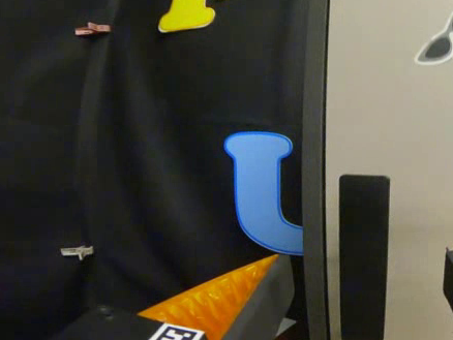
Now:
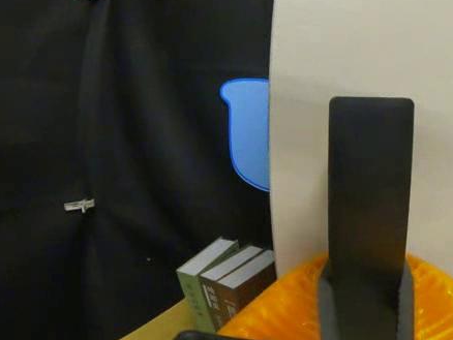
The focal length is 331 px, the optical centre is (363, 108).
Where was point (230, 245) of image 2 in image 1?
hidden
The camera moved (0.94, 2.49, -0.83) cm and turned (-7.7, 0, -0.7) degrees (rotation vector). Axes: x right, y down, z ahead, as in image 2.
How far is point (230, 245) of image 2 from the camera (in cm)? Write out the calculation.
Same point in image 1: hidden, so can't triangulate
Depth ≈ 32.0 cm
